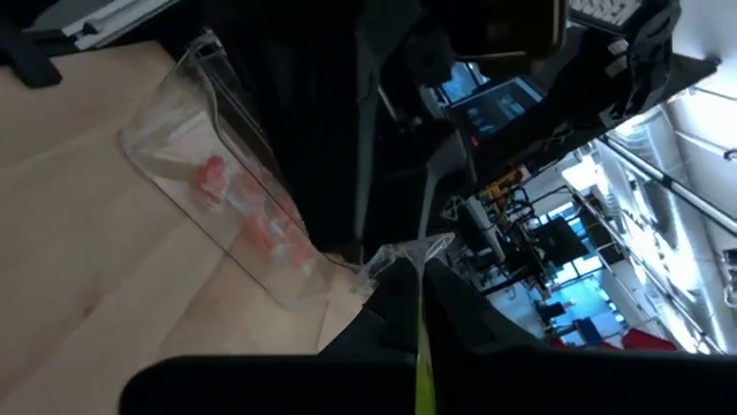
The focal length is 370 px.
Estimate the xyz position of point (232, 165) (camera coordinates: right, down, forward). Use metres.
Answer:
(-0.154, -0.048, 0.411)

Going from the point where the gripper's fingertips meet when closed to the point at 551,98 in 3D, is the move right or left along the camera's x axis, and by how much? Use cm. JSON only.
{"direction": "right", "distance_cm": 18.2}

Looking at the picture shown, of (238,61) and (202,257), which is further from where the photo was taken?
(202,257)

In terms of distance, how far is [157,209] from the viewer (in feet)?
0.98

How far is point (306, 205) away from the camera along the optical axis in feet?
0.31

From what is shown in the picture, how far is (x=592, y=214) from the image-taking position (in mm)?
4503

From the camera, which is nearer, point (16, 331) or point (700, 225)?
point (16, 331)

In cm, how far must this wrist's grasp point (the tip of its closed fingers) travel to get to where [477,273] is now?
484.2

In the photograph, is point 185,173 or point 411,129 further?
point 185,173

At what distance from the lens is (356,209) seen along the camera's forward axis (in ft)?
0.30

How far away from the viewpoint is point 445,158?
0.16 m

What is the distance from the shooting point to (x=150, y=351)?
24.0 centimetres

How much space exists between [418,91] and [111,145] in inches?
10.03

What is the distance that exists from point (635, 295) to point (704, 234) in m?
0.93

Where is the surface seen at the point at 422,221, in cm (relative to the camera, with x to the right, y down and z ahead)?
(1.9, 0.5, 14.2)

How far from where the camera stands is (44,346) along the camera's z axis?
19.5 cm

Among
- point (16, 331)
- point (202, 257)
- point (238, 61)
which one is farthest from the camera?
point (202, 257)

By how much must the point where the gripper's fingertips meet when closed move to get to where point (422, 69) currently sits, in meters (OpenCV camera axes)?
(0.011, -0.079, 0.054)

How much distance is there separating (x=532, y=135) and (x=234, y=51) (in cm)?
37.5

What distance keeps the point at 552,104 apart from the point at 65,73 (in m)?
0.44

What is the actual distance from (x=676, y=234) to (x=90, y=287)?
521.9 cm

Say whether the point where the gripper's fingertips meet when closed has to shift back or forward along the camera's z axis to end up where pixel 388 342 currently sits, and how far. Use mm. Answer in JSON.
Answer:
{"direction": "back", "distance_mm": 48}

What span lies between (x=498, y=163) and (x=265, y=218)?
0.27 m

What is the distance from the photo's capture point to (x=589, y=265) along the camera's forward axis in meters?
4.37

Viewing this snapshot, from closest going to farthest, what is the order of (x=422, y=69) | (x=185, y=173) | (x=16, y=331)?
(x=422, y=69) → (x=16, y=331) → (x=185, y=173)

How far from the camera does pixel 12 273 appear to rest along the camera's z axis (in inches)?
7.80

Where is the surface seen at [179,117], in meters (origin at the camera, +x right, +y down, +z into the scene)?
(-0.193, -0.093, 0.374)
